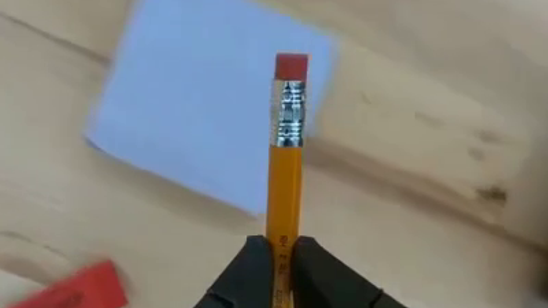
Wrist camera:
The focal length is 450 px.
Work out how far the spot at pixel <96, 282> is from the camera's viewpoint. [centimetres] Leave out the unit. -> 17.2
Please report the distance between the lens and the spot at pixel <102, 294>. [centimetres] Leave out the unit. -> 17.2
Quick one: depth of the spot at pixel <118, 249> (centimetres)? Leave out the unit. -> 18.1
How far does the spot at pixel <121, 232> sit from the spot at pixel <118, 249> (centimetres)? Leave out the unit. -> 0.7
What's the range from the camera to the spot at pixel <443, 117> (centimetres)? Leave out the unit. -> 21.0
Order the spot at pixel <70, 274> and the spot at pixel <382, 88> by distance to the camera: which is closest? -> spot at pixel <70, 274>
